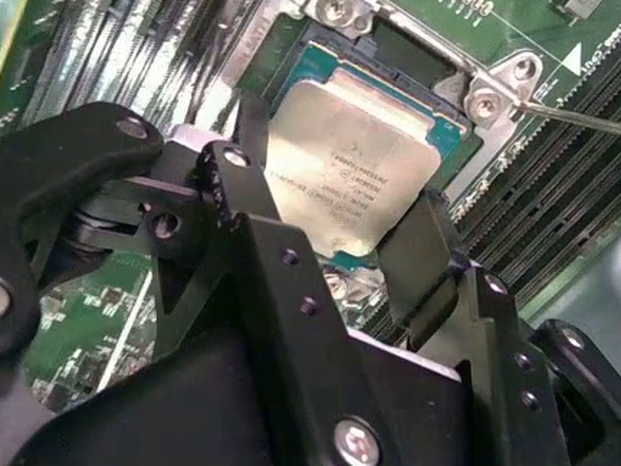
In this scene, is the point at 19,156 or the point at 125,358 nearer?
the point at 19,156

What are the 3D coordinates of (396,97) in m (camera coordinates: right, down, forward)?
(0.021, -0.034, 0.141)

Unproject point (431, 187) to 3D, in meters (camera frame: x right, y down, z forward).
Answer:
(0.035, -0.013, 0.165)

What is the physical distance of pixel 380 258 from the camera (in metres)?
0.155

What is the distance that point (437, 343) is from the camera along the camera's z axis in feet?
0.378

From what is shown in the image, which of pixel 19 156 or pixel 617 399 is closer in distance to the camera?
pixel 19 156

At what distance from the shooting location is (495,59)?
0.478ft

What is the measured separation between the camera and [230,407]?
68 mm

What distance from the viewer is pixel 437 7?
5.43 inches

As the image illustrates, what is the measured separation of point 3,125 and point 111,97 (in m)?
0.027

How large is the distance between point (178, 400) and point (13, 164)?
0.139ft

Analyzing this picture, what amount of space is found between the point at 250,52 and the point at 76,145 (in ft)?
0.211

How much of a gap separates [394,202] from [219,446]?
9.6cm

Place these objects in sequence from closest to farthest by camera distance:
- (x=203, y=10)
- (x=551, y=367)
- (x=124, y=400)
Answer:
1. (x=124, y=400)
2. (x=551, y=367)
3. (x=203, y=10)

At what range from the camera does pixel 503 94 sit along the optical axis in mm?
145

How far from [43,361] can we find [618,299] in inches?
7.52

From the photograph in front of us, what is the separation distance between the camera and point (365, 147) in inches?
5.47

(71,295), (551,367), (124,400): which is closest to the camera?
(124,400)

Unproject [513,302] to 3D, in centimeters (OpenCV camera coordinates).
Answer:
(4.2, 1.4, 12.0)

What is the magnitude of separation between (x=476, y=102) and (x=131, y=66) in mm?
88

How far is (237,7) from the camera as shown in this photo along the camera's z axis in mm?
135

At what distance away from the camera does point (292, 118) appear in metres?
0.134

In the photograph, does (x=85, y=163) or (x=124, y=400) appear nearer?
(x=124, y=400)
